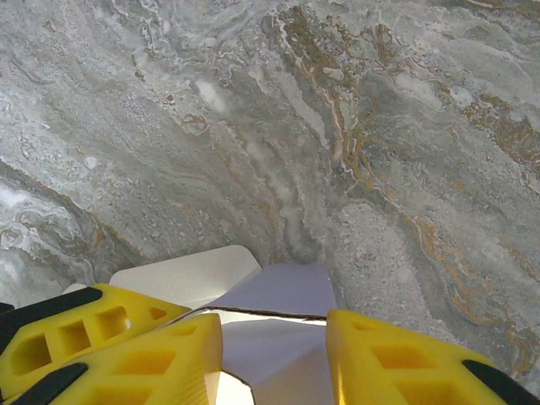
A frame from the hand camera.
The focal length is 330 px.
Q1. Let me know the depth of the point at [82, 315].
A1. Around 11.6 cm.

Q2. Let me know the depth of the point at [79, 271].
A2. Around 26.9 cm.

Q3. Let me know the depth of the point at [23, 73].
A3. Around 28.4 cm.

Q4. Let me know the depth of the point at [166, 124].
A4. Around 26.5 cm.

Q5. Let me know the depth of the point at [231, 174].
A5. Around 25.7 cm.

